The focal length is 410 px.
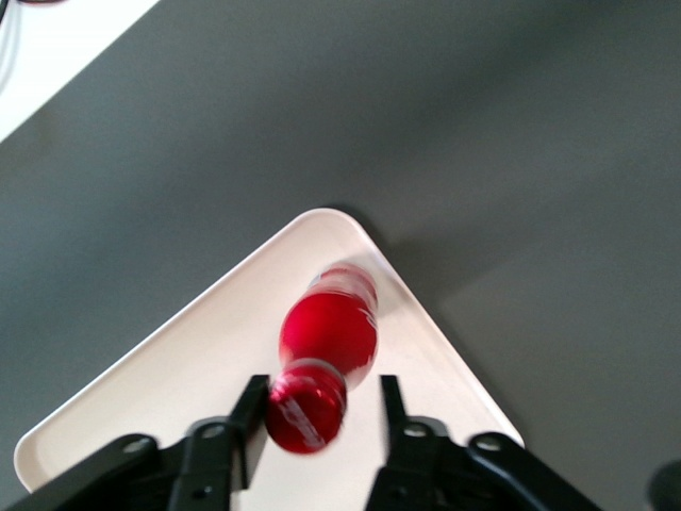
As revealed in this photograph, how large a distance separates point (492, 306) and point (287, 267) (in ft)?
0.507

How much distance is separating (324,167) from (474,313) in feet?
0.508

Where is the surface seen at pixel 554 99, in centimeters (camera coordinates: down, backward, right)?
(-10.9, -28.3, 14.6)

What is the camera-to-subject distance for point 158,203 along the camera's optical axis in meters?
0.316

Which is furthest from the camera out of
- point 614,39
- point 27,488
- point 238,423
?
point 27,488

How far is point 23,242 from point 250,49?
23.8 cm

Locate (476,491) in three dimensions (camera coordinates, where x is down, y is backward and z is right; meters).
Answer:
(0.055, -0.094, 0.030)

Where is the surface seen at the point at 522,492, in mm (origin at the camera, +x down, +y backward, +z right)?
(49, -83, 36)

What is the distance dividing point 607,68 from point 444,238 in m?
0.159

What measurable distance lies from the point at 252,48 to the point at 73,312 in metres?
0.252

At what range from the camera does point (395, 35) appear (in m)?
0.289

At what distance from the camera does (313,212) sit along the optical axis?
30.3 cm

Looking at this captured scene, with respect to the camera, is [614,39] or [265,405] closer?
[265,405]

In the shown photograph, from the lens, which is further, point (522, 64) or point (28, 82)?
point (28, 82)

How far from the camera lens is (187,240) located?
0.317m

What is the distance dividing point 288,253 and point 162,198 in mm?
108

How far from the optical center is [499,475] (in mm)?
90

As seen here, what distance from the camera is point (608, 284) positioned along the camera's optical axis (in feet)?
0.967

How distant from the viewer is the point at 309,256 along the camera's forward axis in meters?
0.307

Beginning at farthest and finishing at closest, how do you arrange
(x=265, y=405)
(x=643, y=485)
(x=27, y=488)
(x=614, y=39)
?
1. (x=27, y=488)
2. (x=643, y=485)
3. (x=614, y=39)
4. (x=265, y=405)

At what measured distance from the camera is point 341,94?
297 mm

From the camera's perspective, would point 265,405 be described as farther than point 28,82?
No

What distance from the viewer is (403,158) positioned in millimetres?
297
